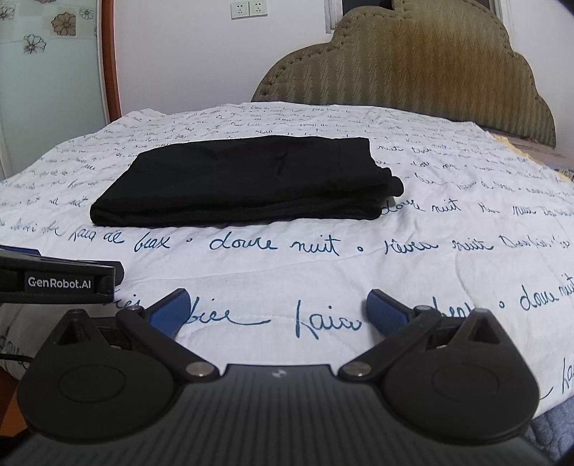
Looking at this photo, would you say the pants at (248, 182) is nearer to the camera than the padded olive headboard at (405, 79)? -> Yes.
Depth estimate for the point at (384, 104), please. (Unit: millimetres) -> It's roughly 1134 mm from the lens.
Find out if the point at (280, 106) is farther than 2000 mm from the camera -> No.
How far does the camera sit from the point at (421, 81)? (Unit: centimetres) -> Maybe 105.7 cm.
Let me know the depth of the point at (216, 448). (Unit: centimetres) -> Looks like 3.4 cm.
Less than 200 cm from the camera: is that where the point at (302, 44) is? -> Yes.
